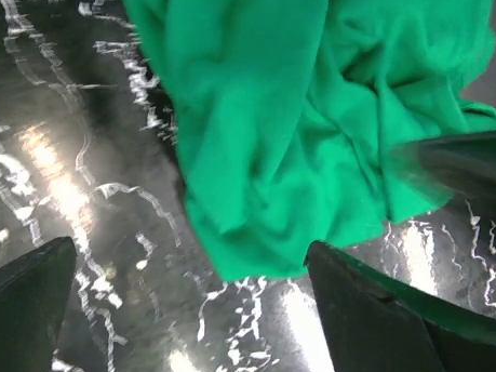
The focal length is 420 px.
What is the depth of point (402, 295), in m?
0.093
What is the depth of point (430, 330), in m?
0.073
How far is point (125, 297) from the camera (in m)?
0.292
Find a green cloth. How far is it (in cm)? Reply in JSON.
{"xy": [309, 50], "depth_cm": 18.5}
